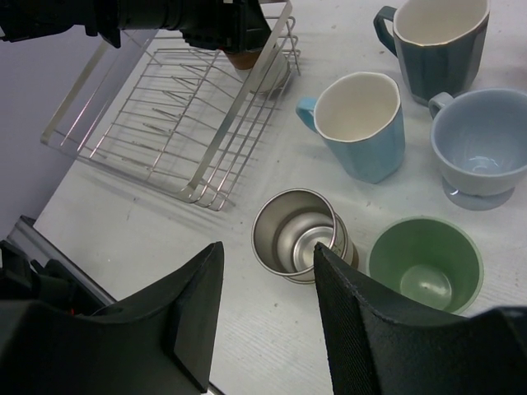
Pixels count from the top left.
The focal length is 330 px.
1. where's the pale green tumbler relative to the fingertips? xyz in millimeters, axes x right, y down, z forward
(144, 33, 150)
